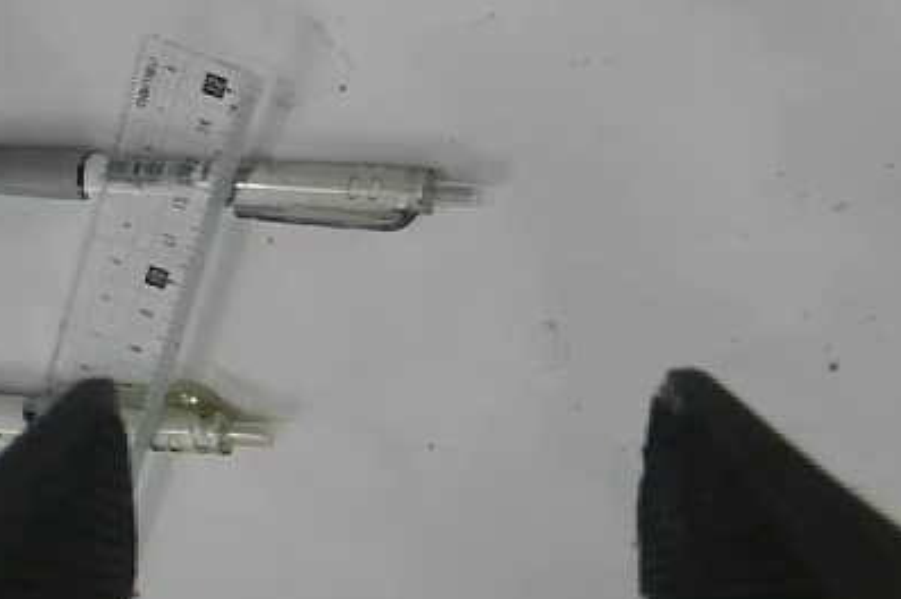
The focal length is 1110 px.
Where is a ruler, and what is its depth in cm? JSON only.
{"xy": [191, 103], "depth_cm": 26.8}
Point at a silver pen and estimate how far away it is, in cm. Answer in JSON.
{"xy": [318, 193], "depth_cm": 26.0}
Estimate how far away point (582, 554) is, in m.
0.281
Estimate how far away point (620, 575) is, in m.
0.281
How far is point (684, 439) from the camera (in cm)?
10.4
